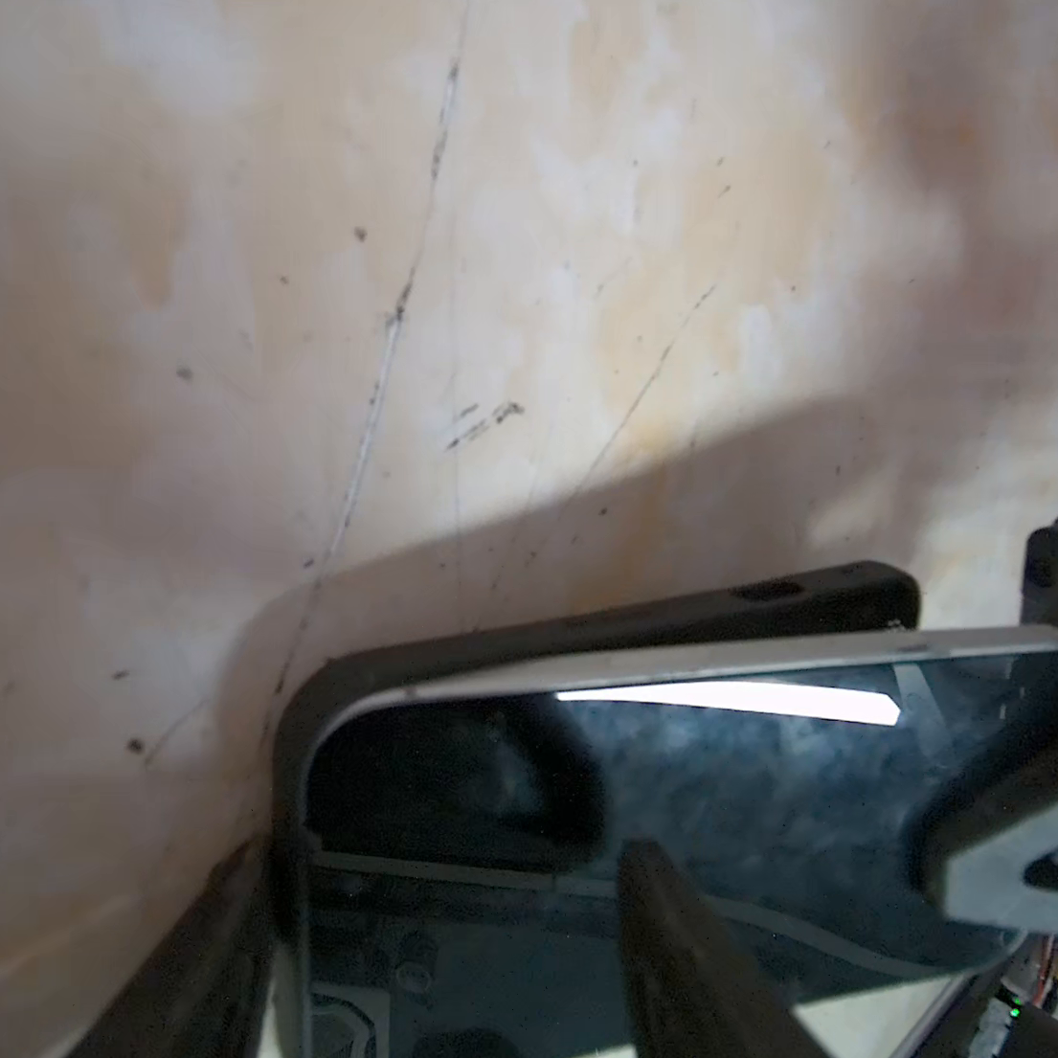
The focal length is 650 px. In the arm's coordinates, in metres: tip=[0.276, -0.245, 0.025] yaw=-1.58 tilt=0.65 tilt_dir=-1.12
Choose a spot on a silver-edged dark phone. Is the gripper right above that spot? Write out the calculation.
Silver-edged dark phone: at (760, 780)
Going straight down, the gripper lands at: (441, 886)
Error right in the image ~ 0.052 m
Error up in the image ~ 0.007 m
Image right, in the arm's axes = (cos(yaw), sin(yaw)) = (cos(-1.58), sin(-1.58)) = (-0.009, -1.000)
Image up, in the arm's axes = (-sin(yaw), cos(yaw)) = (1.000, -0.009)
Move = error right * image right + error up * image up = 0.052 * (-0.009, -1.000) + 0.007 * (1.000, -0.009) = (0.007, -0.052) m
Goal = tip + move = (0.276, -0.245) + (0.007, -0.052) = (0.283, -0.297) m
Distance to move = sqrt(0.007**2 + (-0.052)**2) = 0.052 m
Lined up (within 0.02 m)? 0.052 >= 0.02, so no
